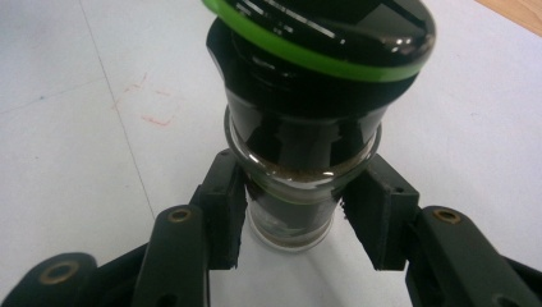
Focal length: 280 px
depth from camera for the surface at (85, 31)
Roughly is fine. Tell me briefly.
I'd say 22 centimetres.
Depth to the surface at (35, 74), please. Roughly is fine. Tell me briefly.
Close to 20 centimetres.
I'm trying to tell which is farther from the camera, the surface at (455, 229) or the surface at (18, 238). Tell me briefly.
My answer is the surface at (18, 238).
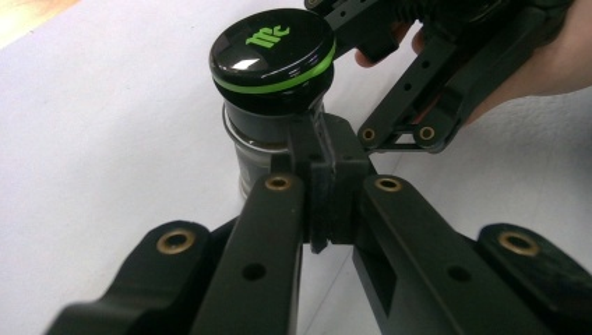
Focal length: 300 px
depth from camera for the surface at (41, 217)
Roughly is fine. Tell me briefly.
I'd say 18 centimetres.
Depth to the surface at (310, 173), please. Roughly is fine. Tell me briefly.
Close to 8 centimetres.
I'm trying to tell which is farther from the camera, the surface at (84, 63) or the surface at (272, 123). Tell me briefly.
My answer is the surface at (84, 63).
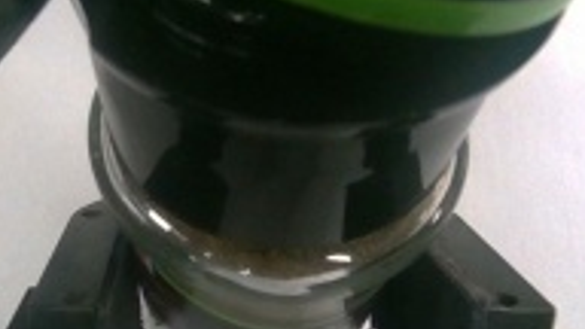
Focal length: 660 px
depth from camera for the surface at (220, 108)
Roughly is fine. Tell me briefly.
I'd say 4 centimetres.
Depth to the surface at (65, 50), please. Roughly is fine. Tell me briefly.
Close to 18 centimetres.
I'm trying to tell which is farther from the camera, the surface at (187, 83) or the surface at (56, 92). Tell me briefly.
My answer is the surface at (56, 92).
